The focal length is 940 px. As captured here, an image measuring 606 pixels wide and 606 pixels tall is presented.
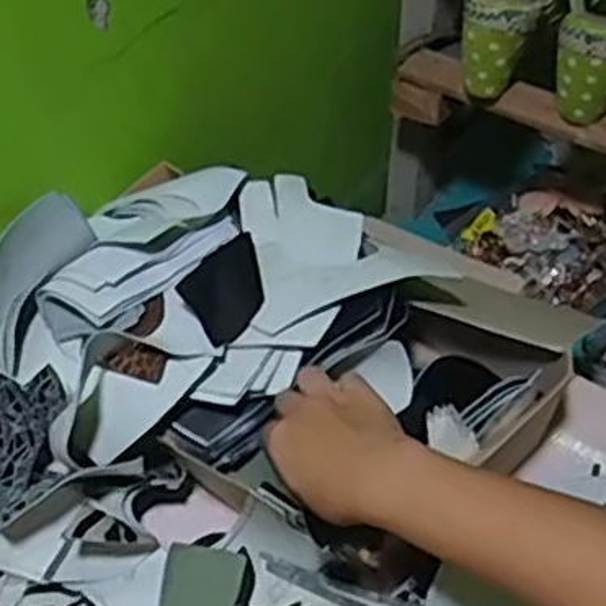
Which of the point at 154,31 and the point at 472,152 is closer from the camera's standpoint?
the point at 154,31

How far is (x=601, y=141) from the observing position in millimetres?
798

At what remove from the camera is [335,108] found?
100.4 centimetres

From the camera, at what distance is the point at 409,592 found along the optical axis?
567mm

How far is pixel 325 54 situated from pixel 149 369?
1.601ft

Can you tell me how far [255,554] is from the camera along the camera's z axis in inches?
24.17

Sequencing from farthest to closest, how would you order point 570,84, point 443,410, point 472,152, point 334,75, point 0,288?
point 472,152, point 334,75, point 570,84, point 0,288, point 443,410

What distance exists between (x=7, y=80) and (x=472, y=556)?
40.1 cm

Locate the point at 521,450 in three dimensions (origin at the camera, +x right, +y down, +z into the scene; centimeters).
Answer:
(15.5, 10.4, 68.5)

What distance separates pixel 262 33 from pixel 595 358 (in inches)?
16.58

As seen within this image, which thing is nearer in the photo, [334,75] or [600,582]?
[600,582]

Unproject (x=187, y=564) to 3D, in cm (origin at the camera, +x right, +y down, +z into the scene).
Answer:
(-7.5, 16.7, 60.8)

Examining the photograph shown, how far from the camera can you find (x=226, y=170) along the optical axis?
2.260ft

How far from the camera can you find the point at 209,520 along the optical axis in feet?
2.17

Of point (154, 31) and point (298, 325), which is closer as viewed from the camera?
point (298, 325)

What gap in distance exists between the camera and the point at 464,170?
1.22m

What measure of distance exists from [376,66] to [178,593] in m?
0.62

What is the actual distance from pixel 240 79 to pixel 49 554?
452 mm

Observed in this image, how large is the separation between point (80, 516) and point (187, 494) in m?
0.09

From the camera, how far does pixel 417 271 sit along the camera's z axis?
618mm

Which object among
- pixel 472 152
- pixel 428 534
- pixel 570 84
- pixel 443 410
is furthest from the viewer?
pixel 472 152

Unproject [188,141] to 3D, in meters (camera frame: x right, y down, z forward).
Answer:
(-0.099, -0.140, 0.799)

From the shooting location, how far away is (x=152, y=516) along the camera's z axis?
673 millimetres
